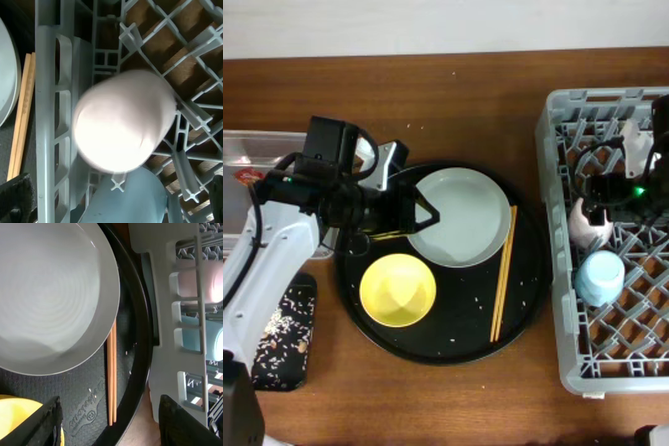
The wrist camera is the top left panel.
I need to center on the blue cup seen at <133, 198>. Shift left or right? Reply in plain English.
Right for the blue cup seen at <133, 198>.
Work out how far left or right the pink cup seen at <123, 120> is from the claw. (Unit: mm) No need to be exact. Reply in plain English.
I'd say 3 mm to the right.
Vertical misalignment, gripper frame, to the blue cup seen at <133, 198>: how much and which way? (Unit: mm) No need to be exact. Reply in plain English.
Move 66 mm down.
